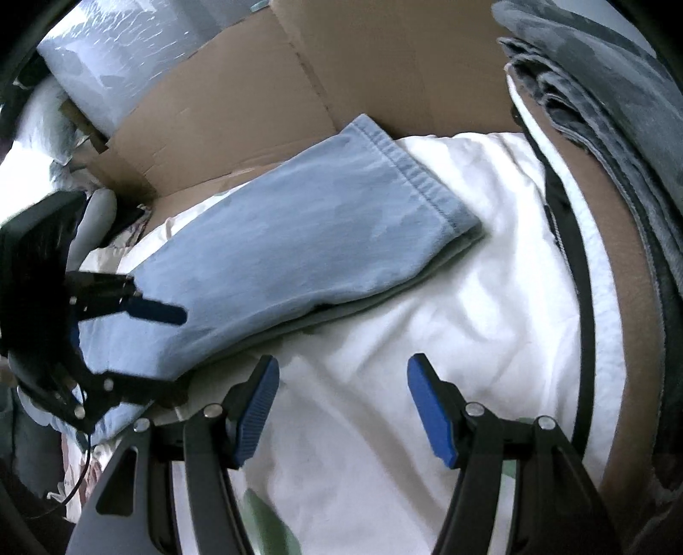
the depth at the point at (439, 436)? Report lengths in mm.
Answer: Roughly 73 millimetres.
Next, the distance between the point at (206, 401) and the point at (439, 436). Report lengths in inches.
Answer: Roughly 7.6 inches.
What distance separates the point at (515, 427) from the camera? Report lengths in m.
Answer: Roughly 0.067 metres.
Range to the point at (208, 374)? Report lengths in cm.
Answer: Roughly 20.1 centimetres.
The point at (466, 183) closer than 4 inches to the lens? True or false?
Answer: False.
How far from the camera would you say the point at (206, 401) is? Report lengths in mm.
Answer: Roughly 190 millimetres.
